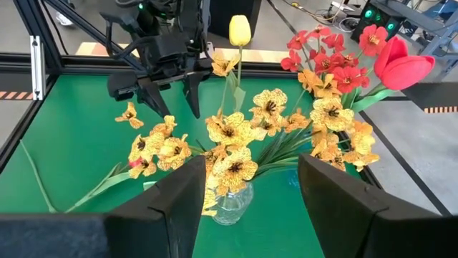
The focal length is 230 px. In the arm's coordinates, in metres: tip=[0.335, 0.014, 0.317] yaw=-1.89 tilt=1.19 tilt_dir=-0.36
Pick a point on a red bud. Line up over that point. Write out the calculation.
Red bud: at (402, 63)
Spot straight below the gripper: below the image
Error right in the image ≈ 0.171 m
Error up in the image ≈ 0.154 m
Image right, in the arm's axes = (cos(yaw), sin(yaw)) = (cos(-1.89), sin(-1.89)) = (-0.314, -0.949)
Image up, in the arm's axes = (-sin(yaw), cos(yaw)) = (0.949, -0.314)
Move = error right × image right + error up × image up = 0.171 × (-0.314, -0.949) + 0.154 × (0.949, -0.314) = (0.092, -0.211) m
New position = tip + move = (0.335, 0.014) + (0.092, -0.211) = (0.427, -0.197) m
Length of the move = √(0.092² + (-0.211)²) = 0.230 m
Lined up before the move (within 0.02 m)? 0.230 ≥ 0.02, so no
